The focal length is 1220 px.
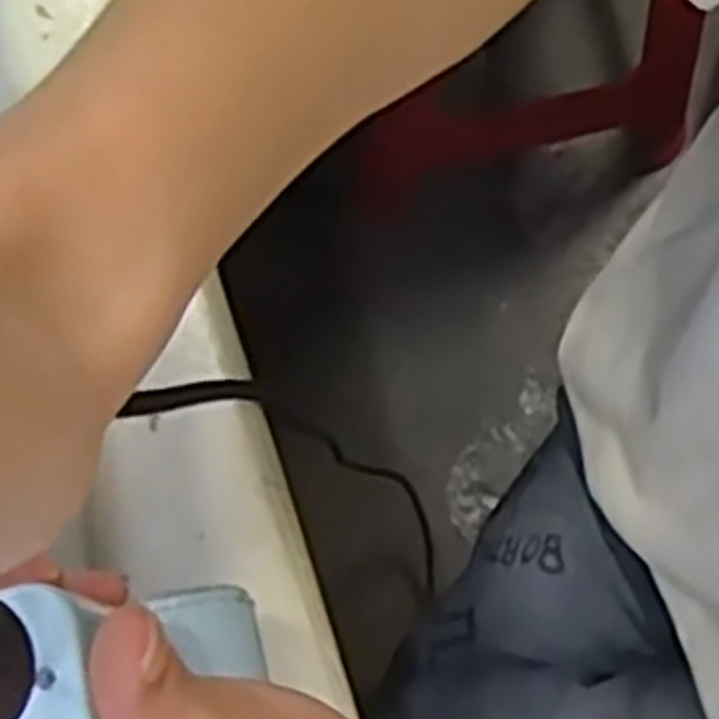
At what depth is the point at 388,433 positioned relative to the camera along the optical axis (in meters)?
1.140

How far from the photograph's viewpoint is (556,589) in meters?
0.539

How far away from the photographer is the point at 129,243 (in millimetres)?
159

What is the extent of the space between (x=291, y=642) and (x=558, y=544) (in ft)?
0.630

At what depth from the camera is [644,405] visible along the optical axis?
454mm

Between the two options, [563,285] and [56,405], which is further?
[563,285]

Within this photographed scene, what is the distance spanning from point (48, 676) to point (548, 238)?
1.006 m

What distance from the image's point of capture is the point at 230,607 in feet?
1.152

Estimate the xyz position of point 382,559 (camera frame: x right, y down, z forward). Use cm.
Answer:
(2.1, 18.2, 110.8)

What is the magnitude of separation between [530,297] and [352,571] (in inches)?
12.37

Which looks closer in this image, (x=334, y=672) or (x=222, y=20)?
(x=222, y=20)

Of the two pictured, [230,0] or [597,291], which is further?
[597,291]

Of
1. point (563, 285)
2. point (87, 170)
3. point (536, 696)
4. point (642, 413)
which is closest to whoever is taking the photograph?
point (87, 170)

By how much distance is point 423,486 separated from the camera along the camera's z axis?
1146 millimetres

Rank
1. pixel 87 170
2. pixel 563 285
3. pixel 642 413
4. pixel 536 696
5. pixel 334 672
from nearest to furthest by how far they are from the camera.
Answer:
pixel 87 170, pixel 334 672, pixel 642 413, pixel 536 696, pixel 563 285

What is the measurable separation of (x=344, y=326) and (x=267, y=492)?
73.6cm

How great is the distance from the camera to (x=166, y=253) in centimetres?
16.3

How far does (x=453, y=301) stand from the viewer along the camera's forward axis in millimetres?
1164

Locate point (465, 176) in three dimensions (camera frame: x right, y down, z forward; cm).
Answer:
(10.2, -17.5, 117.5)

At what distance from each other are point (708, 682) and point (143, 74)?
1.278 feet

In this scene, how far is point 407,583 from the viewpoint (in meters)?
1.111

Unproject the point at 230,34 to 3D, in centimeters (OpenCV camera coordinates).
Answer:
(-2.0, -5.0, 19.4)

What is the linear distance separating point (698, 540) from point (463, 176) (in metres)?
0.755
